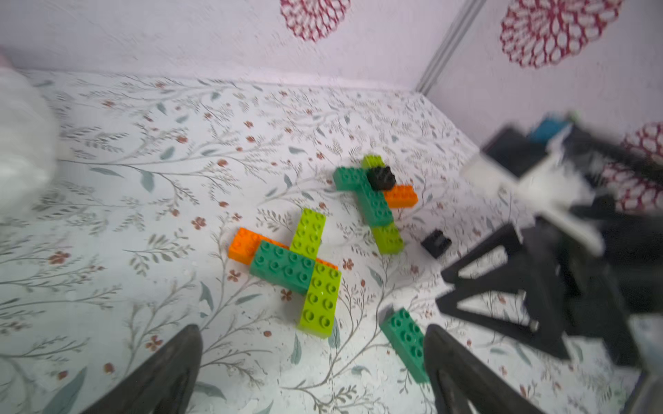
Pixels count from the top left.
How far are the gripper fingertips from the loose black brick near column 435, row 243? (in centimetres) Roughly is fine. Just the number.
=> 32
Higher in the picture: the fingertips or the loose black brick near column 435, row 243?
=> the loose black brick near column 435, row 243
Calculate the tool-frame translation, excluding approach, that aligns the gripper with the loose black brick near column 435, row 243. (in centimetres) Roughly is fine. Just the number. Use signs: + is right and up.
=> (18, -12)
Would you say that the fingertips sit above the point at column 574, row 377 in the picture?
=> yes
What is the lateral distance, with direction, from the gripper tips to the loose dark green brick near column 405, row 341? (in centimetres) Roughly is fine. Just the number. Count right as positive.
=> 10
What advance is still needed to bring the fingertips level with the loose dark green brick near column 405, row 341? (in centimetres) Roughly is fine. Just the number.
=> 10
